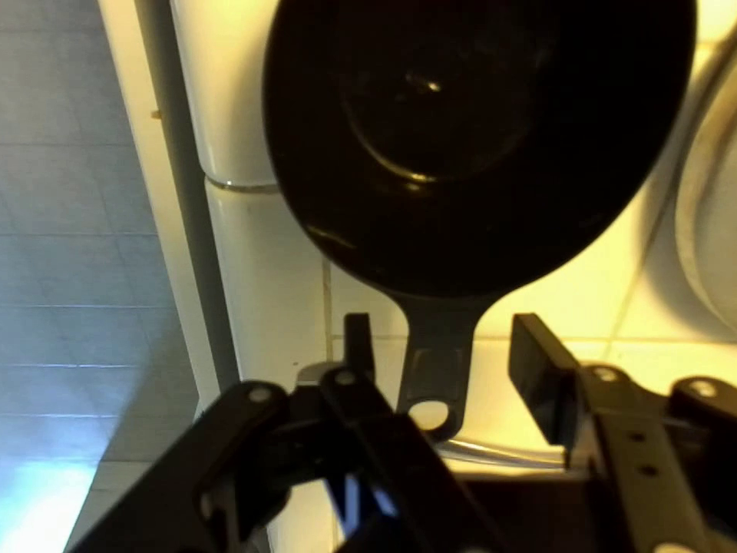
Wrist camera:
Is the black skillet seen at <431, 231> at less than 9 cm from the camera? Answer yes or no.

no

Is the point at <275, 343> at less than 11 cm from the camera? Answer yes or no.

no

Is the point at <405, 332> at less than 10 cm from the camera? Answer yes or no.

no

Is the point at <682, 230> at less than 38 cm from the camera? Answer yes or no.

yes

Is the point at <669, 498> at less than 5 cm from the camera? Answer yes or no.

no

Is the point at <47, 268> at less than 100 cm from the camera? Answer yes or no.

no

